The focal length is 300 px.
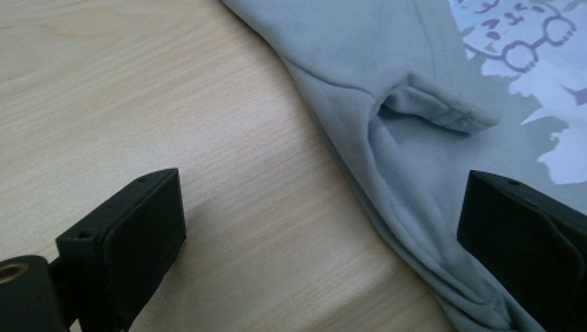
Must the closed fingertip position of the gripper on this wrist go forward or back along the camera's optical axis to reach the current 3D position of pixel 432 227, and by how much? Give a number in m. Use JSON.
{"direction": "back", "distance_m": 0.022}

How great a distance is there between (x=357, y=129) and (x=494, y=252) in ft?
0.163

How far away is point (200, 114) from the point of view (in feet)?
0.387

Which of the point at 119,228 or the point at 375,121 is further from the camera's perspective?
the point at 375,121

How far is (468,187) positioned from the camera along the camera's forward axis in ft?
0.273

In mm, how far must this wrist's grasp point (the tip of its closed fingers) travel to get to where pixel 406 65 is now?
58

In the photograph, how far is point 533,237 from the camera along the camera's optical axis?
0.066 metres

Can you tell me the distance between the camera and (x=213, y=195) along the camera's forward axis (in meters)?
0.106

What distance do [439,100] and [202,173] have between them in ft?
0.283

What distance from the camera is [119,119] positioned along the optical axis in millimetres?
114

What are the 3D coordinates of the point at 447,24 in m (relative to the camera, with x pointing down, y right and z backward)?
(-0.065, 0.070, -0.135)

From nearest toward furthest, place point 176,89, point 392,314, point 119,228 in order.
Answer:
point 119,228
point 392,314
point 176,89

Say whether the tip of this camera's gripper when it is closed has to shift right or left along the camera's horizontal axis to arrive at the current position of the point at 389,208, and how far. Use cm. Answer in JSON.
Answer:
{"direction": "right", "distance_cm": 1.9}

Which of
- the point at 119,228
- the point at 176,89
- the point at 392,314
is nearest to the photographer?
the point at 119,228

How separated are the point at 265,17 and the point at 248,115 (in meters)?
0.040

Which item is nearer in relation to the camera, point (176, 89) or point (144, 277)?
point (144, 277)

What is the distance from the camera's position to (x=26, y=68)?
0.394 ft

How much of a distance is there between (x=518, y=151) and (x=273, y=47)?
10.0 cm

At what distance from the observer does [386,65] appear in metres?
0.111

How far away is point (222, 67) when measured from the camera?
127mm

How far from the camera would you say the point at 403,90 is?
102 millimetres

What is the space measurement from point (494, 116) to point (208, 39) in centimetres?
11.8

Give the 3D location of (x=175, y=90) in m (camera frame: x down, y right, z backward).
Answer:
(-0.031, -0.048, -0.121)

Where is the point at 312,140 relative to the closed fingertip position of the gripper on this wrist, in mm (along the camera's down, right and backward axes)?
(-18, -2, -4)

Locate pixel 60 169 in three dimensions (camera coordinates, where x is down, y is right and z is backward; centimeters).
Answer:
(0.1, -8.3, -10.5)

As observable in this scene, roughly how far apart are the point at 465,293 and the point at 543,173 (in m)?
0.055
